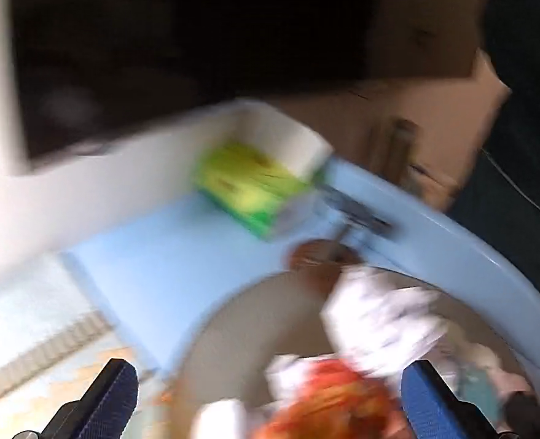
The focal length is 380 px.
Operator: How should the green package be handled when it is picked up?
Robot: Grasp it by its opposite sides with gentle pressure so that it is not crushed.
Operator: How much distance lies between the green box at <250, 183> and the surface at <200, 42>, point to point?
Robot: Around 19.6 centimetres
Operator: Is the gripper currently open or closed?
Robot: The gripper is open.
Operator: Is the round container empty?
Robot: No, it is not.
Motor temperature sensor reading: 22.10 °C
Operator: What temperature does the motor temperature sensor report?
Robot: The motor temperature sensor reports 22.10 °C.
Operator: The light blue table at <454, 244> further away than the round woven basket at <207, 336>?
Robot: Yep
